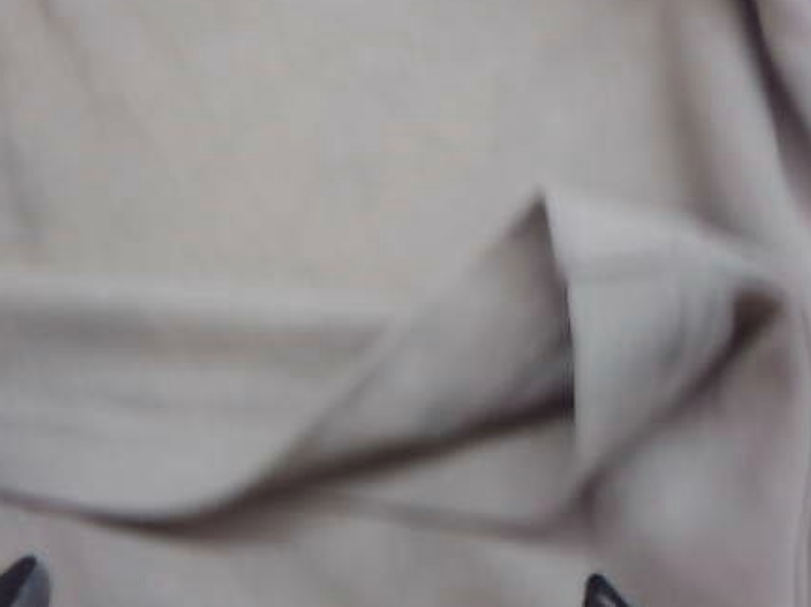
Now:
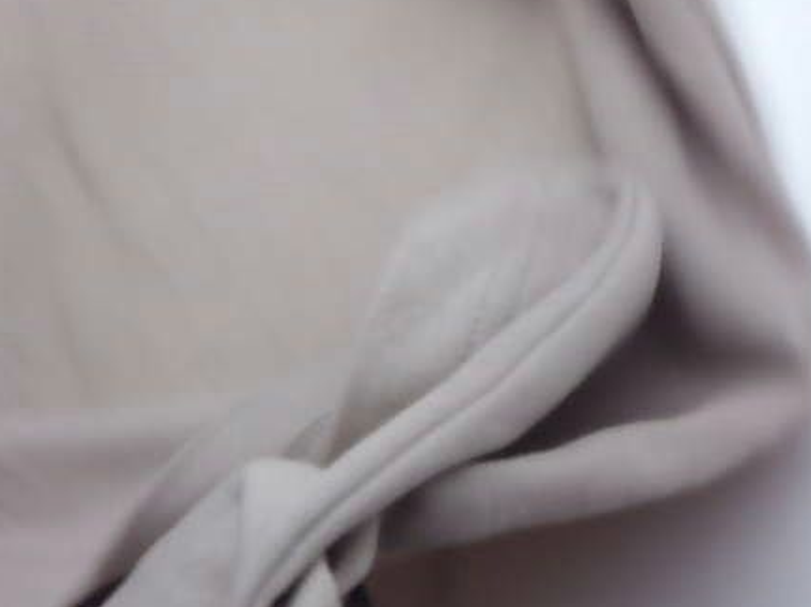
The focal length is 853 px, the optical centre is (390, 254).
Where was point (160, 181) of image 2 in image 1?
[151, 40]
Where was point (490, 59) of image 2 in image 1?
[572, 0]
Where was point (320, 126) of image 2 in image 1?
[362, 25]
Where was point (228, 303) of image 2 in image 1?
[225, 191]
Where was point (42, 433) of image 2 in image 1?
out of view
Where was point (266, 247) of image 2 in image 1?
[279, 141]
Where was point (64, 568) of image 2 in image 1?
out of view
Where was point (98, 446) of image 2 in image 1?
[50, 316]
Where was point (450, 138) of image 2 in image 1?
[514, 72]
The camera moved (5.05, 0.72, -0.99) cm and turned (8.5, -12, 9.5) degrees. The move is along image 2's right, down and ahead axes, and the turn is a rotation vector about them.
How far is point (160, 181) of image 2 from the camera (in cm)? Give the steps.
Match in image 1: (151, 40)
Lens distortion: small
With the camera's turn undone = (151, 40) rotated by (-8.5, 12, -9.5) degrees = (319, 201)
Shift in x = 319 - 160 = 159 px
Pixels from centre = 319 - 390 = -71 px
Depth = (focal length * move right - pixels from centre * move ahead) / shift = (853 * 5.05 - (-71) * (-0.99)) / 159 = (4307.65 - 70.29) / 159 = 4237.36 / 159 = 26.7 cm
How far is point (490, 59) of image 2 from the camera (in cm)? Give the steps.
Match in image 1: (572, 0)
Lens distortion: small
With the camera's turn undone = (572, 0) rotated by (-8.5, 12, -9.5) degrees = (723, 79)
Shift in x = 723 - 490 = 233 px
Pixels from centre = 723 - 390 = 333 px
Depth = (focal length * move right - pixels from centre * move ahead) / shift = (853 * 5.05 - 333 * (-0.99)) / 233 = (4307.65 - (-329.67)) / 233 = 4637.32 / 233 = 19.9 cm
